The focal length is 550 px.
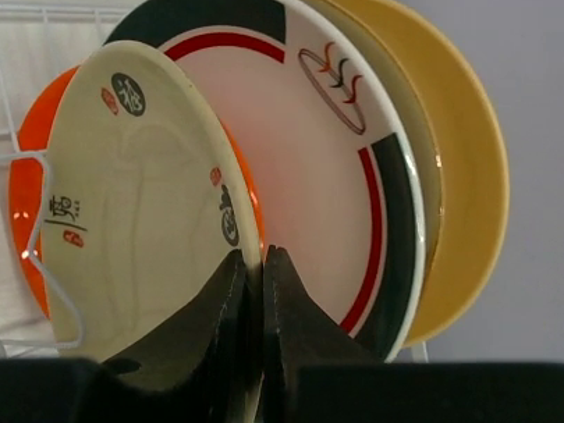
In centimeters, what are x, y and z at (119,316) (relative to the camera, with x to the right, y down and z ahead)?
(-6.4, 4.1, 21.9)

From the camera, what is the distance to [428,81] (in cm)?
25.4

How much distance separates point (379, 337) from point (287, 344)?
13.9cm

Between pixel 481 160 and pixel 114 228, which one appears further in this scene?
pixel 481 160

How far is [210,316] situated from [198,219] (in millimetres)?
87

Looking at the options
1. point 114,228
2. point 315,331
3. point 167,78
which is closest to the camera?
point 315,331

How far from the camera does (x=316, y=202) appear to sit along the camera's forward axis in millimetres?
228

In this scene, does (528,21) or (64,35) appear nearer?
(64,35)

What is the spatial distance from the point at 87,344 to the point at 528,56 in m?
0.40

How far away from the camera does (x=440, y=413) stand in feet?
0.11

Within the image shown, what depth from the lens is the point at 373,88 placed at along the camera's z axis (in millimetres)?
189

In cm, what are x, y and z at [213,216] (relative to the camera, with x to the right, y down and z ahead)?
(-2.1, 0.1, 17.4)

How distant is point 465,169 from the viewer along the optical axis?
25.3 cm

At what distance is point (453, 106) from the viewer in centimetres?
25.0

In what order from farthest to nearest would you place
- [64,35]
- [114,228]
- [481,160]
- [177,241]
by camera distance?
1. [64,35]
2. [481,160]
3. [114,228]
4. [177,241]

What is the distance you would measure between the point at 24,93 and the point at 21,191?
0.190 feet

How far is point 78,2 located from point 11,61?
57 mm

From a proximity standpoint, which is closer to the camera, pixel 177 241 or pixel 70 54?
pixel 177 241

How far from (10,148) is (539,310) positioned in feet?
1.38

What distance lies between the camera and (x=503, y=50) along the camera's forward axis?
18.18 inches

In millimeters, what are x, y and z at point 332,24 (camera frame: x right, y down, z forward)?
(18, -69, 199)

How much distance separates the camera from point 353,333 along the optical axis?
227 millimetres

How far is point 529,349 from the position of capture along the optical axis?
47.7 centimetres
